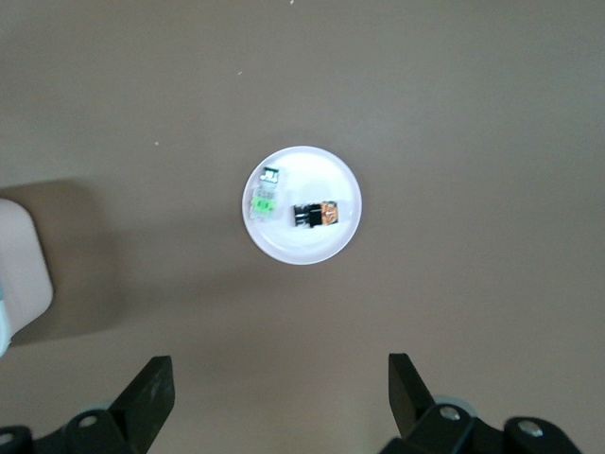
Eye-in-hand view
Operator: How much distance separates the camera from the plate located at (314, 177)? Reply in plain English.
Robot: Maybe 23 inches.
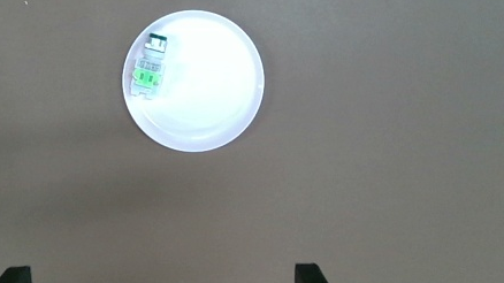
Operator: How much distance separates the camera from the plate located at (195, 92)? Reply in plain English.
Robot: Maybe 24 inches.
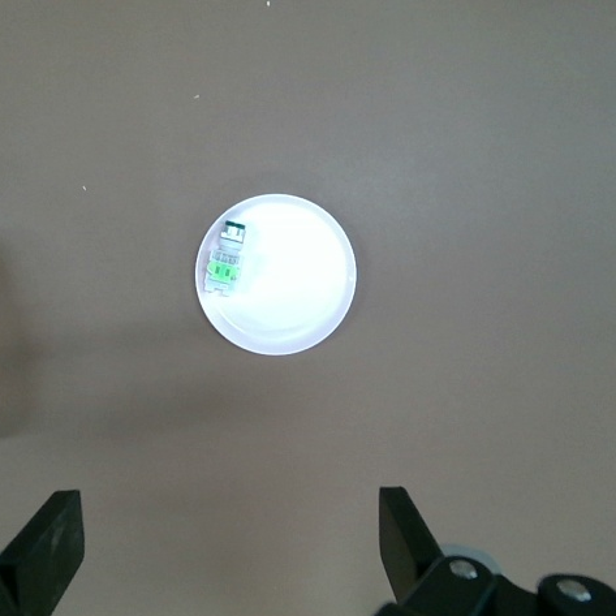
Operator: How much distance separates the camera from the plate located at (285, 296)? Reply in plain English.
Robot: Maybe 23 inches.
